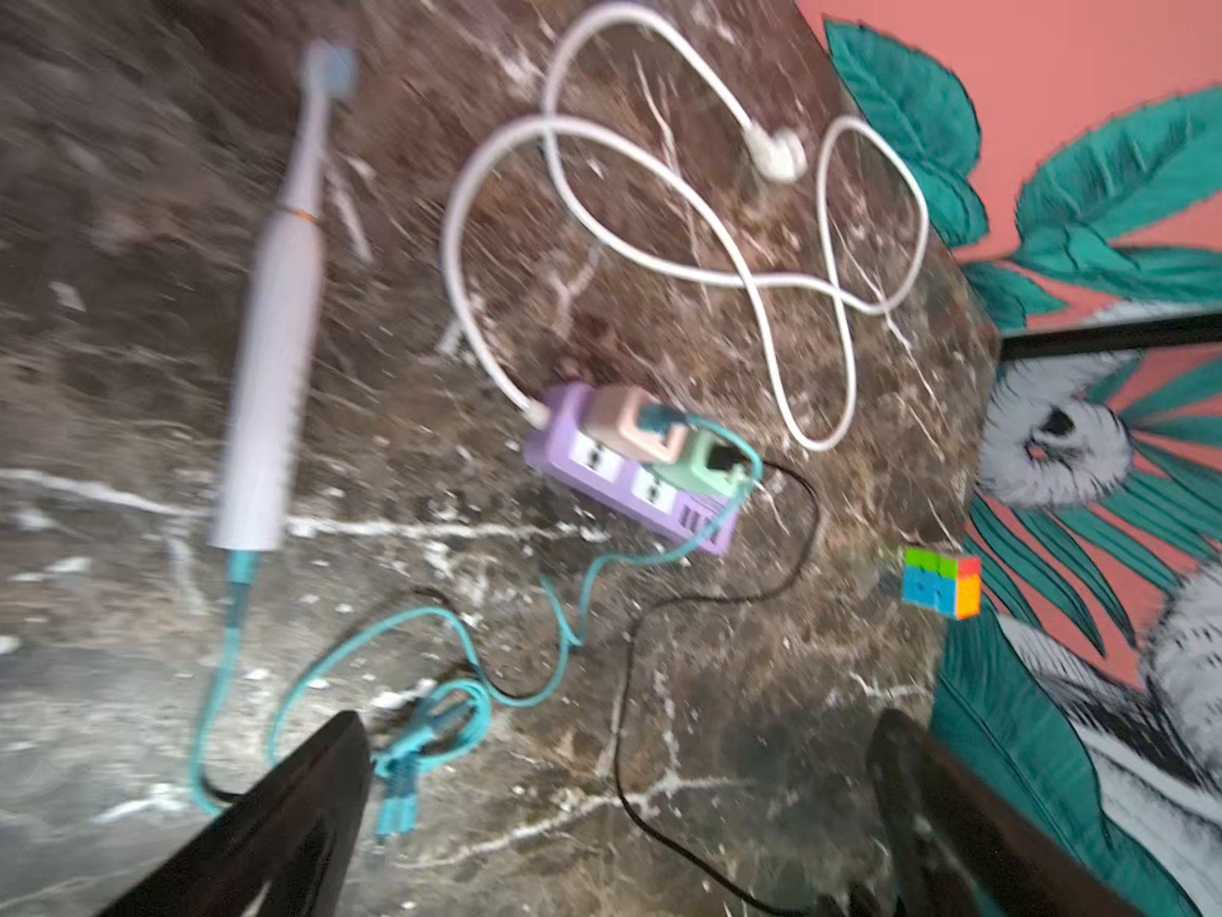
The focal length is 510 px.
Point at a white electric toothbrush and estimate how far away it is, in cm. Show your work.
Pixel: (274, 354)
Edge pixels: (244, 551), (324, 41)
Span in pixels = sqrt((324 - 244)^2 + (551 - 41)^2) = 516 px
Actual span ≈ 21.9 cm
Distance from the camera = focal length * actual span / span in pixels = 510 * 21.9 / 516 = 21.6 cm
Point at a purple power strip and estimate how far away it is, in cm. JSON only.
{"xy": [560, 450], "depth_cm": 28.2}
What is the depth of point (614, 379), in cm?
33.9
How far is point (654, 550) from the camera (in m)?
0.361
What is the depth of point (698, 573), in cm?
38.7
